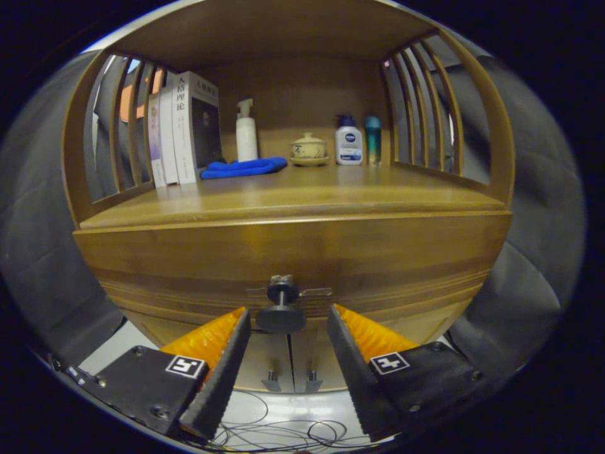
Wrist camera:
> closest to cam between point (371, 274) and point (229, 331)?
Point (229, 331)
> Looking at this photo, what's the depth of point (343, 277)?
Approximately 15.4 centimeters
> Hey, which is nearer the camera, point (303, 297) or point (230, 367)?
Point (230, 367)
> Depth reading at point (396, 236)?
Approximately 14.2 centimeters
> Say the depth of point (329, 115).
Approximately 40.3 centimeters
